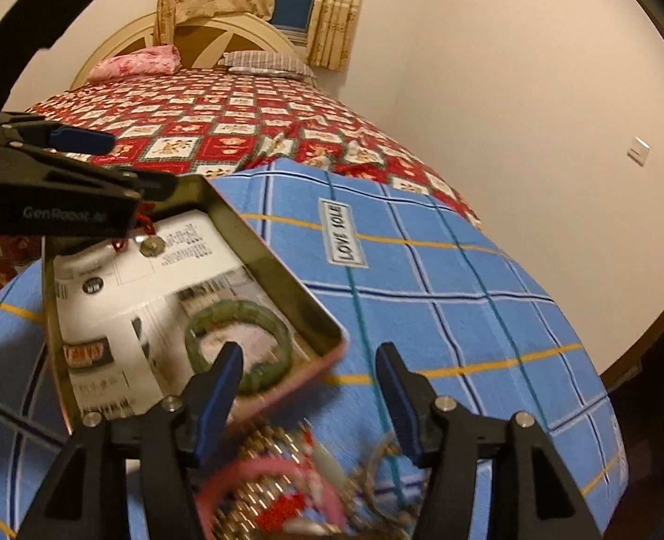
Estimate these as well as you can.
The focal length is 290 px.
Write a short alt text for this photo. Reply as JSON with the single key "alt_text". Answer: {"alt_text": "Robot grippers over a bed with a blue plaid cover, near an open tin holding a green bangle and a pile of jewelry."}
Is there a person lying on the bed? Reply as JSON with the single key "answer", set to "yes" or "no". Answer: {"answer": "no"}
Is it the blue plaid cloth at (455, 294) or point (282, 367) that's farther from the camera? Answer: The blue plaid cloth at (455, 294).
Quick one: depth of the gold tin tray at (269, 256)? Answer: 18.9 centimetres.
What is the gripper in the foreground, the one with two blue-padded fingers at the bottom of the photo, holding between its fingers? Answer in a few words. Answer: Nothing clearly; its fingers are open.
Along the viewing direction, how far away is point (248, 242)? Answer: 21.1 centimetres.
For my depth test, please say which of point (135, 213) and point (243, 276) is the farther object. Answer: Point (243, 276).
